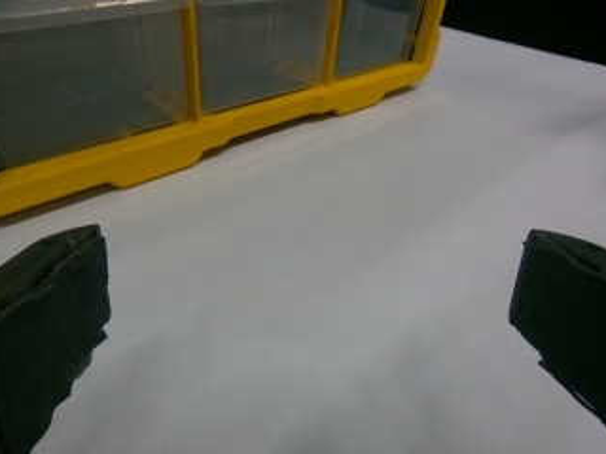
Prompt: Estimate how far from the lens the spot at pixel (222, 80) is. In meters, please. No need to be exact. Just the number.
Response: 0.26

Prompt: Depth of the spot at pixel (95, 373) from the viewer, in meters? No need to be exact. Just the number.
Response: 0.15

Prompt: From where this photo was taken, how far away is the spot at pixel (519, 146), in meters? No need to be exact. Just the number.
Response: 0.33

Prompt: The spot at pixel (370, 224) is further than the spot at pixel (466, 294) by how much, in meters? No need to be exact. Just the number.
Response: 0.04

